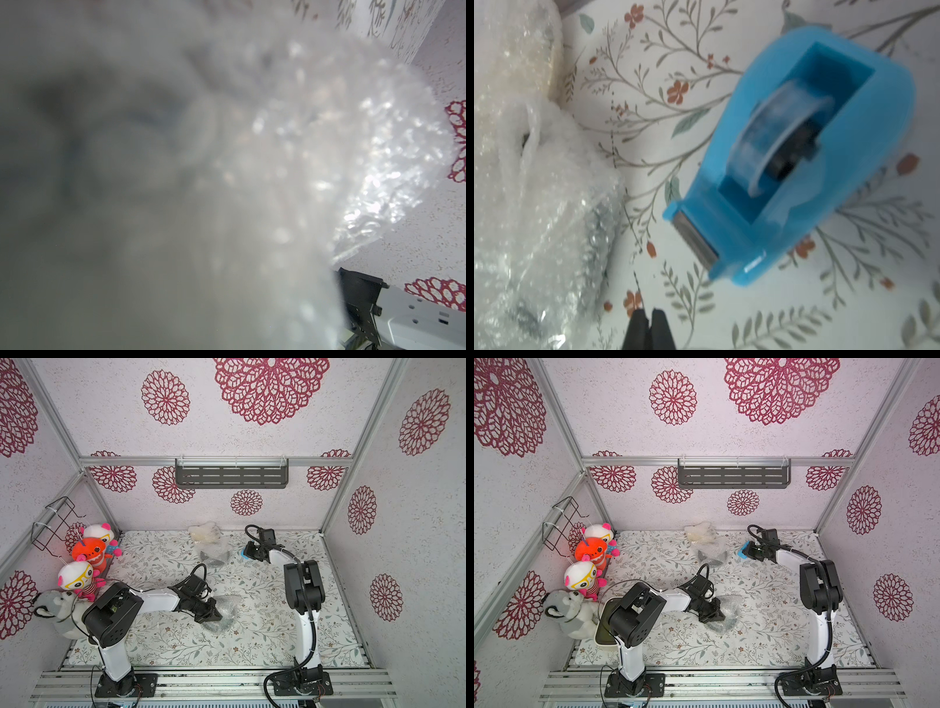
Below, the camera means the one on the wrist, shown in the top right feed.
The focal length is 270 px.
how far is it pixel (886, 205) to the cream wrapped plate seen at (519, 49)
Report lengths in centimetres. Digits only. 26
How much distance separates the camera from pixel (557, 330) in centimetres? Digits only. 16
Please report the distance between the lens and the cream wrapped plate seen at (519, 49). Report lengths in centimetres. Digits only. 19
Depth reading at the dark wrapped plate seen at (524, 229) in centimetres? Digits only. 14
Can you tell if the tape dispenser seen at (801, 152) is closer to the camera than pixel (572, 245)? Return a boolean. true
is pixel (555, 316) more distant from the lens than pixel (875, 253)
Return a boolean. true
Is the distance from the camera to pixel (593, 283) greater than the distance to pixel (768, 258)? Return a boolean. true
How far away does pixel (886, 205) sit from the point where this was shot in centimetres? Digits only. 13
